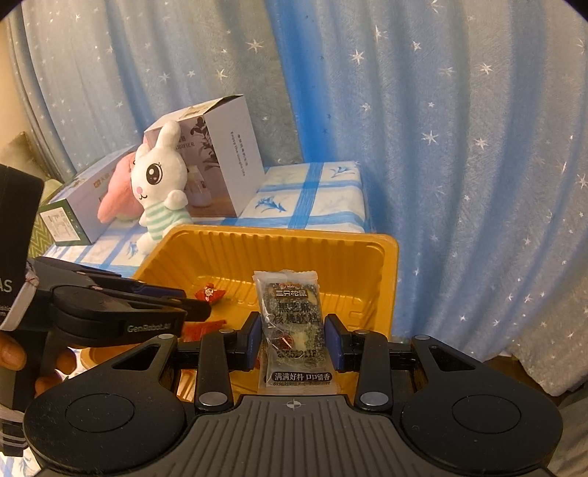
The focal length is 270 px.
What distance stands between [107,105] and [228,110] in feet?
2.020

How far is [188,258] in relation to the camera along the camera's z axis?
1.117ft

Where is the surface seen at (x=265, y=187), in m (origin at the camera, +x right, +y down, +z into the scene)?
(-0.053, -0.128, 0.519)

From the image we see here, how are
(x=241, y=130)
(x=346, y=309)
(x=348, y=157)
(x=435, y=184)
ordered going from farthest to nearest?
(x=348, y=157), (x=435, y=184), (x=241, y=130), (x=346, y=309)

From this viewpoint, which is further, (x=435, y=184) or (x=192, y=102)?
(x=192, y=102)

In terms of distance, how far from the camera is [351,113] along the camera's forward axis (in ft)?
1.600

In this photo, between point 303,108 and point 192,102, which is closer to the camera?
point 303,108

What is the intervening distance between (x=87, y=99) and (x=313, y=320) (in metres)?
1.162

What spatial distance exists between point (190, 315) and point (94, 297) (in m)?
0.090

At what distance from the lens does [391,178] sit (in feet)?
1.675

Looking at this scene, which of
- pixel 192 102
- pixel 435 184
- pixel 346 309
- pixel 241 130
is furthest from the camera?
pixel 192 102

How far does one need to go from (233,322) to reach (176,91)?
0.645 meters

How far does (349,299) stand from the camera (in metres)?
0.283

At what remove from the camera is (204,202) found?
0.449 m

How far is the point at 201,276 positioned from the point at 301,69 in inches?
17.25

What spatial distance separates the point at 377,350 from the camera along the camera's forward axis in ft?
0.268

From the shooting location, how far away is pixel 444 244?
555mm

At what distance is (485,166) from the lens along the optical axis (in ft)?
1.217

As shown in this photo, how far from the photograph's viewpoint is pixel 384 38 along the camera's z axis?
0.316 metres

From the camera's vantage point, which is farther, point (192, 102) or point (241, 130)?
point (192, 102)

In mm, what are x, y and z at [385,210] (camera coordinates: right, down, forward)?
(200, -96, 568)

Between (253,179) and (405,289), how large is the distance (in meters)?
0.506

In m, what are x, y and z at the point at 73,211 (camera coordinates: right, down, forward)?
(-0.470, -0.093, 0.447)
